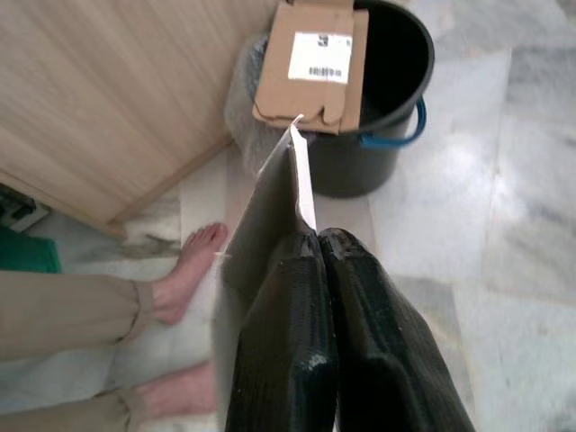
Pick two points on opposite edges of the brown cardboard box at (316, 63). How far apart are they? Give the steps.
Real size: about 15.9 cm
Endpoints: (265, 57), (363, 69)
Size in pixels = sqrt((363 - 265)^2 + (69 - 57)^2) = 99 px
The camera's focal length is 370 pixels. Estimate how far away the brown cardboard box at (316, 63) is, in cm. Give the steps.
Depth = focal length * real size / size in pixels = 370 * 15.9 / 99 = 59.4 cm
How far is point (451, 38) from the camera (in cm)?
91.8
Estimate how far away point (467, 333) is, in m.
0.66
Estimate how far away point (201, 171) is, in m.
0.92
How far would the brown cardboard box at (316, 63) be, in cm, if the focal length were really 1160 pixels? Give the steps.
Depth = focal length * real size / size in pixels = 1160 * 15.9 / 99 = 186.3 cm
